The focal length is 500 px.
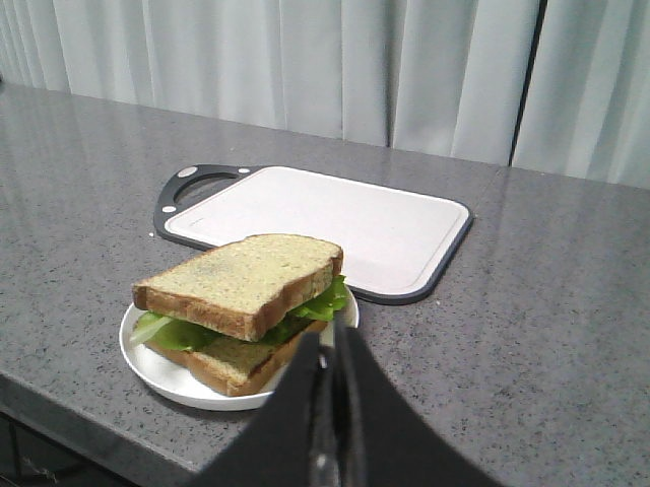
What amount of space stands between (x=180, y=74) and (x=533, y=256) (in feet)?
2.439

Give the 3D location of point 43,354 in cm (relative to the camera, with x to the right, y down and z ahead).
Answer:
(-21.1, 9.3, 38.3)

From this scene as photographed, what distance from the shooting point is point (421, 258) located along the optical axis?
1.645 feet

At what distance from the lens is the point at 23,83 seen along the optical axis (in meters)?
1.189

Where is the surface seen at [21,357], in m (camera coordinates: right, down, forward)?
(-0.226, 0.095, 0.379)

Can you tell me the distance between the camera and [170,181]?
63.7 centimetres

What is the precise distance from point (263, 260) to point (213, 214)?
0.219 metres

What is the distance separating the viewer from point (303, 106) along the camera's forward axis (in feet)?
2.865

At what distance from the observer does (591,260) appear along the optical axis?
0.516m

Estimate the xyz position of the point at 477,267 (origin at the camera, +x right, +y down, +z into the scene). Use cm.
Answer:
(15.6, 3.6, 50.1)

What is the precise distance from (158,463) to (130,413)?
0.042 metres

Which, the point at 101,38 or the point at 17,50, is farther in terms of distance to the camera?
the point at 17,50

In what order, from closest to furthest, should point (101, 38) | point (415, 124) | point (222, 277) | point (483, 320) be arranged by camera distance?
1. point (222, 277)
2. point (483, 320)
3. point (415, 124)
4. point (101, 38)

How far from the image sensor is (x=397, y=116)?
80.2cm

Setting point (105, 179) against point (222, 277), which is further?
point (105, 179)

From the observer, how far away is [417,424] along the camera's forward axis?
7.5 centimetres

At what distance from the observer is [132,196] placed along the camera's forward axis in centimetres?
64.3

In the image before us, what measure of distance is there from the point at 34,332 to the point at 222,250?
0.163m

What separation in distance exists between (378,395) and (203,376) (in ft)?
0.947

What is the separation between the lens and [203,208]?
60.1 centimetres

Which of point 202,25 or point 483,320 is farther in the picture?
point 202,25

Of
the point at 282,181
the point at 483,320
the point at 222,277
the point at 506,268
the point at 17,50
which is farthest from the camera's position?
the point at 17,50

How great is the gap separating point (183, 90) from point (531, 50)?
2.070 feet
